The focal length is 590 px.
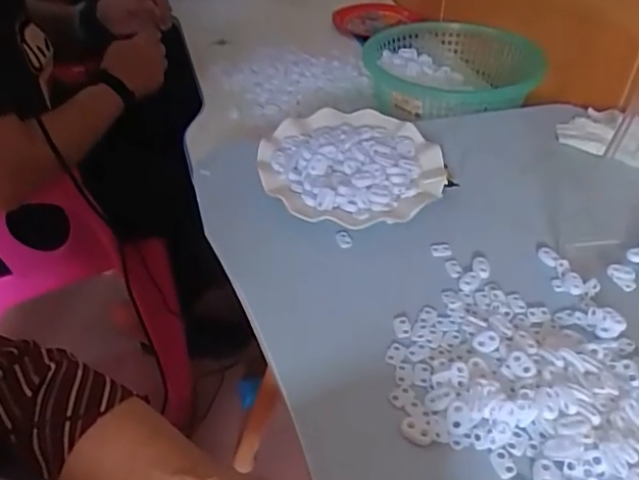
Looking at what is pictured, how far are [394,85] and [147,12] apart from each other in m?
0.430

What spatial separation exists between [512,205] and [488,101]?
0.203 meters

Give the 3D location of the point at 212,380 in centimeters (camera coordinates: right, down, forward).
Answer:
(-24.3, 31.9, 133.8)

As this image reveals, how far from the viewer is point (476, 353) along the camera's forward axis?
0.447 meters

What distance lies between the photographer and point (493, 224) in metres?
0.558

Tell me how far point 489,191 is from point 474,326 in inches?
6.87

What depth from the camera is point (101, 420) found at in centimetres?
35.7

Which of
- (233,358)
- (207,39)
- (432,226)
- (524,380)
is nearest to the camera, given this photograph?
(524,380)

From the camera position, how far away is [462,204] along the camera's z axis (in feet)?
1.892

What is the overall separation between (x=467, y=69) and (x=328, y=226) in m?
0.543

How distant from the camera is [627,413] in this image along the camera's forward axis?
0.401 meters

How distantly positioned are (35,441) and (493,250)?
1.308ft

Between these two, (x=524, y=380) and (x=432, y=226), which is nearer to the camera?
(x=524, y=380)

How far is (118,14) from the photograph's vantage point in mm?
921

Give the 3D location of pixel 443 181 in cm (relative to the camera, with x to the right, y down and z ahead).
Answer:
(12.3, -5.8, 58.1)

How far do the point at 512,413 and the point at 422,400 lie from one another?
61 mm

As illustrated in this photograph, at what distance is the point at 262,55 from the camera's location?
0.979m

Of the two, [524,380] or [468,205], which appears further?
[468,205]

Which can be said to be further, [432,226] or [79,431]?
[432,226]

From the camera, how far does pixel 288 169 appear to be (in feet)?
1.949

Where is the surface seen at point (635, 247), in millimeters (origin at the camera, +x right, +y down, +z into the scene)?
(284, 7, 529)

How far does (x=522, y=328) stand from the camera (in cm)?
46.8

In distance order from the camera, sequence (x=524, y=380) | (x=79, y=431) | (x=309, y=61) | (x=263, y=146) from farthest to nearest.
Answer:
(x=309, y=61), (x=263, y=146), (x=524, y=380), (x=79, y=431)
